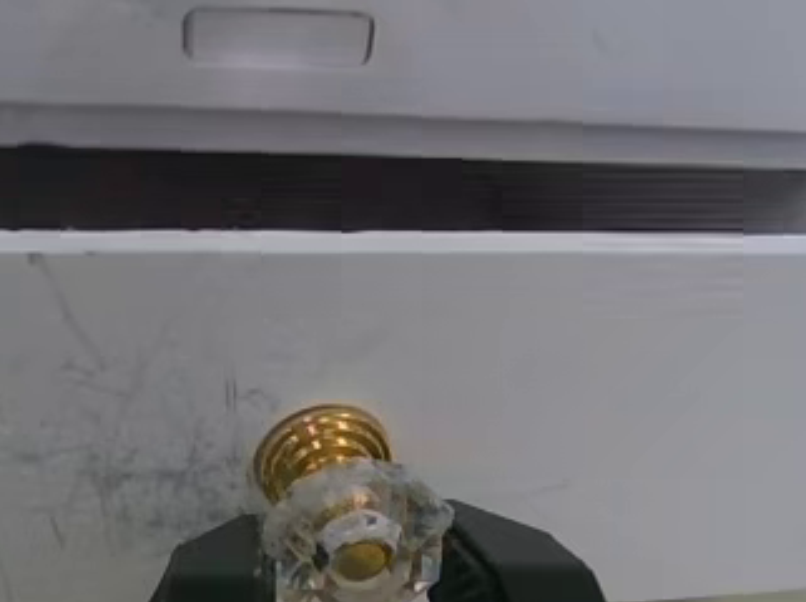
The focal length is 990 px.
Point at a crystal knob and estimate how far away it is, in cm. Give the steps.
Location: (352, 528)
Edge pixels: (265, 522), (442, 500)
Apparent span = √((442 − 265)² + (522 − 500)²) = 178 px
True span ≈ 1.6 cm
Distance = focal length × true span / apparent span = 990 × 1.6 / 178 = 8.9 cm
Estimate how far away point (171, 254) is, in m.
0.084
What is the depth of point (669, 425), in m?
0.102
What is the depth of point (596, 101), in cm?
10.2
